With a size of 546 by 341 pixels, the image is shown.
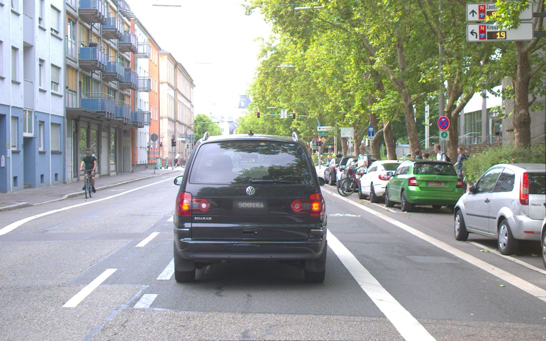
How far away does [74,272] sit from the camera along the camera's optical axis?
1209cm

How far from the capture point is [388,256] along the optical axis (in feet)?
48.3

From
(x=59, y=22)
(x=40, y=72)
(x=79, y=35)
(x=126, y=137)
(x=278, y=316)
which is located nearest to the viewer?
(x=278, y=316)

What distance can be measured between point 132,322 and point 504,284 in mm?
5067

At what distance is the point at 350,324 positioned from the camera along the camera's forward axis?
879 cm

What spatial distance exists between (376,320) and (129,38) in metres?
58.0

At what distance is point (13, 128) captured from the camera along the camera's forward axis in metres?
37.7

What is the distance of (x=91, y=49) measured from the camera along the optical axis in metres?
53.4

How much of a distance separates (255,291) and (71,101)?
3911 centimetres

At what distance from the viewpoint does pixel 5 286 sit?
35.7ft

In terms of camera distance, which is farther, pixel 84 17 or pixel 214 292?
pixel 84 17

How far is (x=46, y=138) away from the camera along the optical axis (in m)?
42.8

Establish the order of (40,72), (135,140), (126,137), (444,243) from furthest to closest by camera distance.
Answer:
(135,140) → (126,137) → (40,72) → (444,243)

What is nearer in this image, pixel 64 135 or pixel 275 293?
pixel 275 293

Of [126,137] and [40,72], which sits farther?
[126,137]

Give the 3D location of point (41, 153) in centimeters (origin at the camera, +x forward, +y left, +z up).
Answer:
(4270, 1006, 58)

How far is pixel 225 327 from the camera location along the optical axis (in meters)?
8.42

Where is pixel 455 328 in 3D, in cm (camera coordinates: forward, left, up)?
(862, -163, -142)

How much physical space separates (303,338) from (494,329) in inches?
72.2

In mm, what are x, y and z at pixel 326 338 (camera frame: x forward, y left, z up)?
(8101, -455, -1412)

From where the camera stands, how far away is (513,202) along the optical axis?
50.4 ft

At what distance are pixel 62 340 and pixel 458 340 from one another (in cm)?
326

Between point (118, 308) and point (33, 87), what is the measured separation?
3239cm
